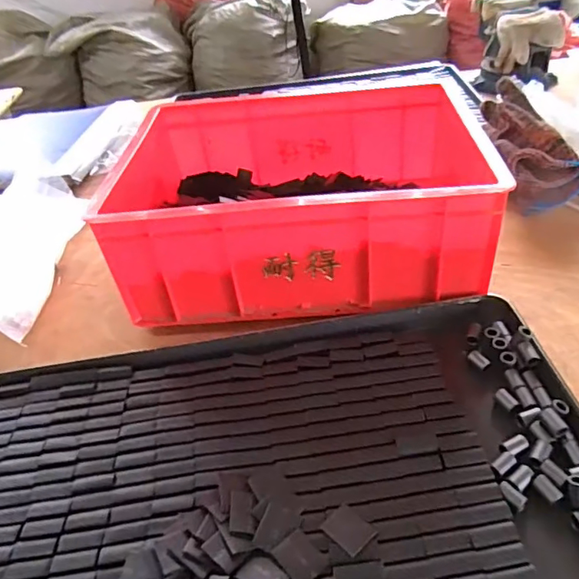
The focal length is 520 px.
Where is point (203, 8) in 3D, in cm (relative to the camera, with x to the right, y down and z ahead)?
(-39.0, -126.9, 234.2)

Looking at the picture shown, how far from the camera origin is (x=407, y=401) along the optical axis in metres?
0.46

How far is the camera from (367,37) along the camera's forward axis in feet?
7.21

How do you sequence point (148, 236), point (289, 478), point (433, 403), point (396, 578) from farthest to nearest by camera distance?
point (148, 236) → point (433, 403) → point (289, 478) → point (396, 578)

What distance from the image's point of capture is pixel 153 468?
0.44 m

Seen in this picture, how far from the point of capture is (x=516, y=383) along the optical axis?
463 mm

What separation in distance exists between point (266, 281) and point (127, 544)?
10.43 inches

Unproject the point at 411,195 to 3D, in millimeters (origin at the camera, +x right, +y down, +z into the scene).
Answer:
(111, -85, 469)

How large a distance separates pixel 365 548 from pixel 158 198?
47.6cm

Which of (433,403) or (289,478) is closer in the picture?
(289,478)

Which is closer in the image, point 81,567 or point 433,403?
point 81,567

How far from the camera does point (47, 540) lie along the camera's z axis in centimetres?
40.3

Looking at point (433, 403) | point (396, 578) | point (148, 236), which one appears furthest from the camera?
point (148, 236)

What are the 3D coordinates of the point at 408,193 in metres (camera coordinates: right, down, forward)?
(0.108, -0.088, 0.470)

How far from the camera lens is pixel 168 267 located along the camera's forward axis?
1.739 ft

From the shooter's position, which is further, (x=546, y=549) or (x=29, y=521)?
(x=29, y=521)

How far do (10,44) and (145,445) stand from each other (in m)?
2.33

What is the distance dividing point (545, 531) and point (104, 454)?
35.0cm

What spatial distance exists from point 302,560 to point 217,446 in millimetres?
121

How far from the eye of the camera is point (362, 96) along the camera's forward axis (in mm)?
688

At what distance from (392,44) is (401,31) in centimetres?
5.9

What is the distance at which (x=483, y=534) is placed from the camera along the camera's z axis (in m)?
0.36

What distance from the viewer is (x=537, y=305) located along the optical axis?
550 mm
